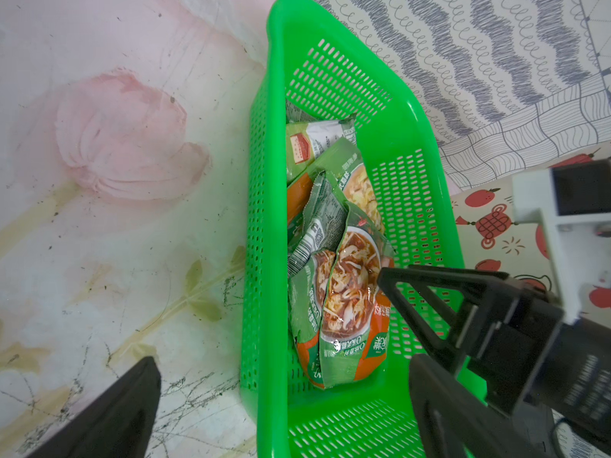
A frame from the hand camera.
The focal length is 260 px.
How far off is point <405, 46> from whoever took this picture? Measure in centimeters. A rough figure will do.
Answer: About 46 centimeters
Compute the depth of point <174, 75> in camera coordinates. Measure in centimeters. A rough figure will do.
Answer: About 23 centimeters
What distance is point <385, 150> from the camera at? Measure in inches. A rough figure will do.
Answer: About 15 inches
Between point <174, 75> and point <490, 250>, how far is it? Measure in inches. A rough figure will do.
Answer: About 16 inches
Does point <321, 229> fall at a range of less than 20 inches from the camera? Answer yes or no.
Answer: Yes
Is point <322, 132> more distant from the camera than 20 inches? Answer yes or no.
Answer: No
